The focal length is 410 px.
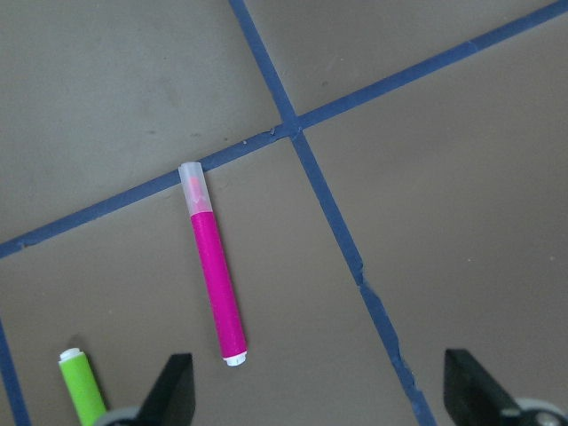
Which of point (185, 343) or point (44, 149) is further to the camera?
point (44, 149)

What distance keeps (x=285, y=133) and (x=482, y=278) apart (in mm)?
159

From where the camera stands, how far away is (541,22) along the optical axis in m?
0.283

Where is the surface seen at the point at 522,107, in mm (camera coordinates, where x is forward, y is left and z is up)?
(276, -158, 70)

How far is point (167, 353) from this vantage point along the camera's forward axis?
10.60 inches

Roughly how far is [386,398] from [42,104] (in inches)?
12.30

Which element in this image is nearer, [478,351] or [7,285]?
[478,351]

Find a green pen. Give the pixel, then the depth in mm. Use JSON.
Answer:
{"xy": [82, 387], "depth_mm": 259}

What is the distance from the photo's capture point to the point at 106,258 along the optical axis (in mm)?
281

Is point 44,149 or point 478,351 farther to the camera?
point 44,149

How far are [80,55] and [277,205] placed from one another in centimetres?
18.6

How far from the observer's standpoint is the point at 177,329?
271 millimetres

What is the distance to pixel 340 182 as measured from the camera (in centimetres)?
27.7

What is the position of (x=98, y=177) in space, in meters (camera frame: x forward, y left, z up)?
(0.290, 0.132, 0.025)

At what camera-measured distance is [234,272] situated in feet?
0.897

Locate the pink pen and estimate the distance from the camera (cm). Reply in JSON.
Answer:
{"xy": [214, 276], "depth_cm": 26.4}

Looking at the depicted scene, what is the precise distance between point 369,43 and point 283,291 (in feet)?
0.595

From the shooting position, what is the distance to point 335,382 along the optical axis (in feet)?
0.849

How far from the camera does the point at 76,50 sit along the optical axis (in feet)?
1.002
